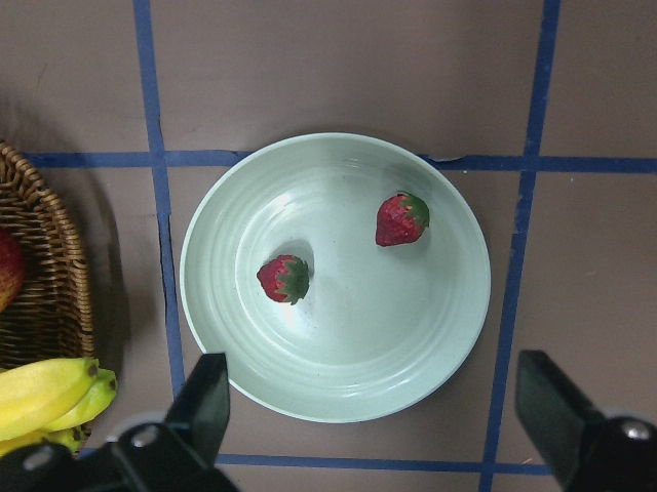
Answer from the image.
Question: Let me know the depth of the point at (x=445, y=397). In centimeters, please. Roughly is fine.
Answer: 36

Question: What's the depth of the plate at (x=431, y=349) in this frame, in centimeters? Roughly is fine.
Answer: 33

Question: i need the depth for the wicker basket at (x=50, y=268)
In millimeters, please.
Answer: 324

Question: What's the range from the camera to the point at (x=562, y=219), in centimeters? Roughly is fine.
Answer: 31

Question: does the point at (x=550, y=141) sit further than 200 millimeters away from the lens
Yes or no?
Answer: yes

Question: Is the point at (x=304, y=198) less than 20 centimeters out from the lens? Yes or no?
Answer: no

